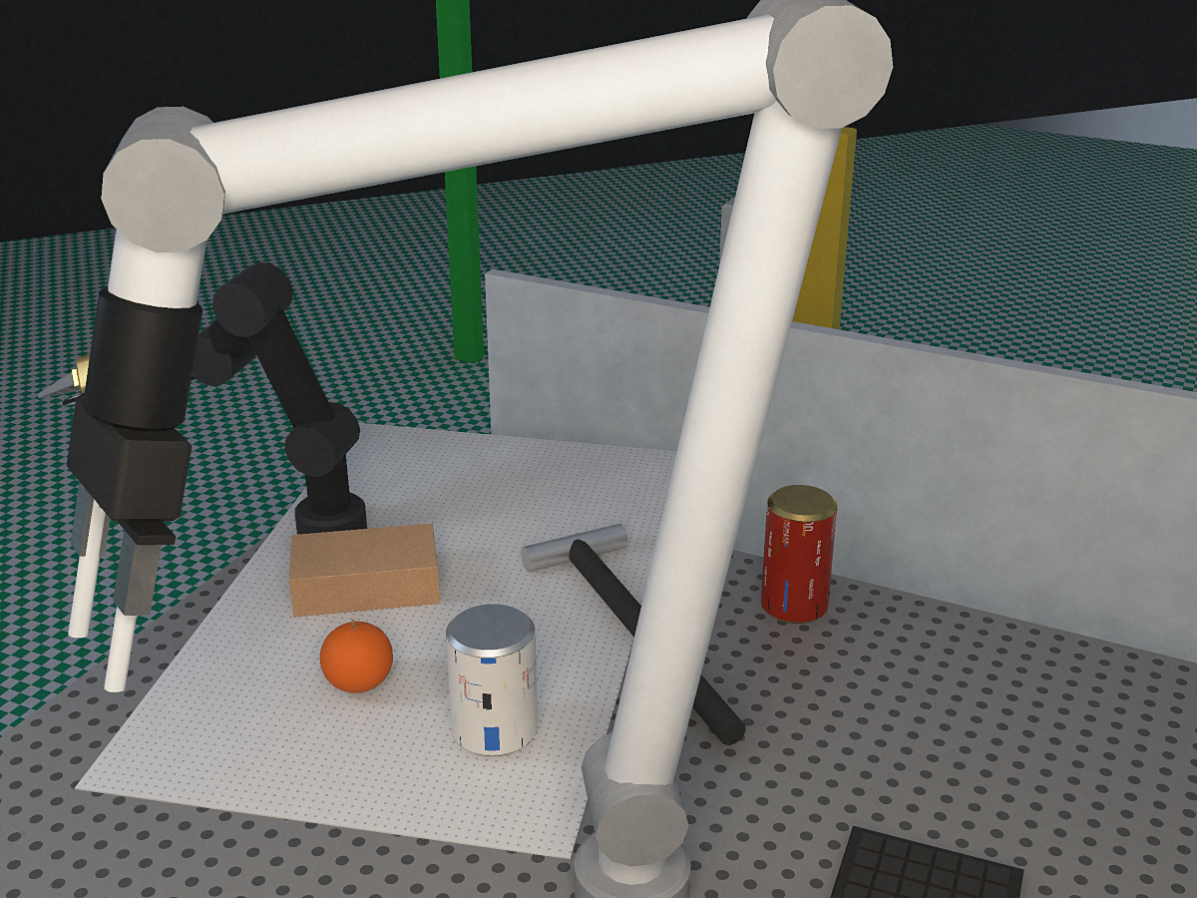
1. How far apart are the hammer at <624, 607> and the can at <492, 679> in real space, point to point?
0.23 m
2. How far apart are the spot at <18, 200> and the box at <363, 570> in real space, point to point?
3.33 m
3. How far apart are the spot at <891, 879> and the spot at <653, 833> in real space, point to point?
0.20 m
